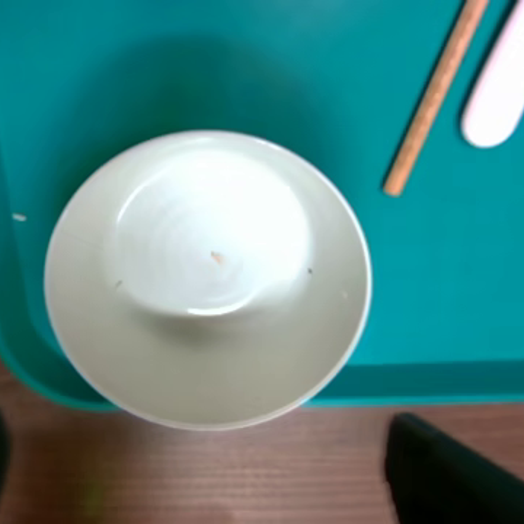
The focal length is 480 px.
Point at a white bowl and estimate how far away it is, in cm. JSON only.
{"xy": [207, 268], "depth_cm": 21.7}
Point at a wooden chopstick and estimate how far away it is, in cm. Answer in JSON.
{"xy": [456, 44], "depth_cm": 17.7}
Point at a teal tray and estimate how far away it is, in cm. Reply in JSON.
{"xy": [514, 240], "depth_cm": 21.0}
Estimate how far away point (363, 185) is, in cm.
20.2
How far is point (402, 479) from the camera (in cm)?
8.8
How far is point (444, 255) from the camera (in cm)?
21.3
